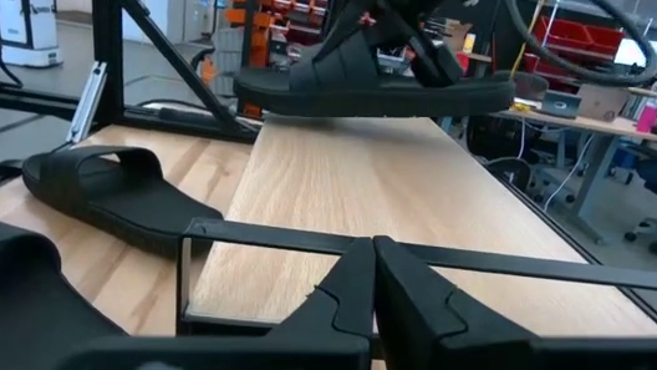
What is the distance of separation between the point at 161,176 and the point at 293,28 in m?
1.898

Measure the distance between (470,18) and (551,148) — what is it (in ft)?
4.516

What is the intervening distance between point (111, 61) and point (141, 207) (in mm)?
360

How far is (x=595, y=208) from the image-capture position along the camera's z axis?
9.719 feet

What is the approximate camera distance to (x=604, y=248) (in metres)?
2.387

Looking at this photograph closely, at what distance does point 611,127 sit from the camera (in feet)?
7.285

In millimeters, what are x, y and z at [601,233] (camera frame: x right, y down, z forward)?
(1775, 316, 2569)

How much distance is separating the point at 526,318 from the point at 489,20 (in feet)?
12.700

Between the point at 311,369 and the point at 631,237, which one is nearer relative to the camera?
the point at 311,369

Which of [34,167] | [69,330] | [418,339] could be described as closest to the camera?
[418,339]

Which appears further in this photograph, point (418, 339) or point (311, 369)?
point (418, 339)

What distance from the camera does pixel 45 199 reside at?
0.440 meters

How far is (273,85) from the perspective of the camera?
368mm

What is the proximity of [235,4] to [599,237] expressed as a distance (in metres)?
2.698

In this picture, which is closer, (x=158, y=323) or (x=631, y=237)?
(x=158, y=323)

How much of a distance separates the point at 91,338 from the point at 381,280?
0.257 metres

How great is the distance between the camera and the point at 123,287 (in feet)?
1.123

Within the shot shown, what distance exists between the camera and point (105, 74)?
0.659 metres

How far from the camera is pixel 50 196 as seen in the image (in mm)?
433

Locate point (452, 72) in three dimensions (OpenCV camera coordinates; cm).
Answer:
(11.4, -10.3, 36.7)

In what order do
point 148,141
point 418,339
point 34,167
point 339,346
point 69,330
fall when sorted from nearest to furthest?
1. point 339,346
2. point 418,339
3. point 69,330
4. point 34,167
5. point 148,141

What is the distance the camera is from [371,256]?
0.090 metres

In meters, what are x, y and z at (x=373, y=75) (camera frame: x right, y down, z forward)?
(0.038, -0.093, 0.339)
